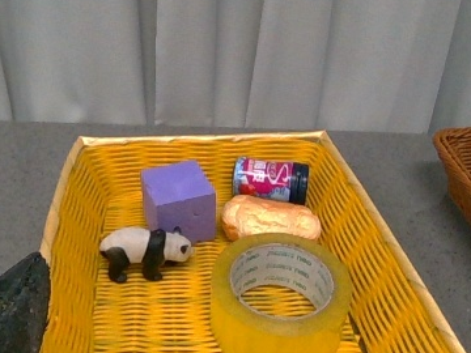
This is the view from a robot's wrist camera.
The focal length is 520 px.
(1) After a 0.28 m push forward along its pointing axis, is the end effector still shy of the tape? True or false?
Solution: False.
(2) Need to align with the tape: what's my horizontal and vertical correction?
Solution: Right: 0.031 m and down: 0.223 m.
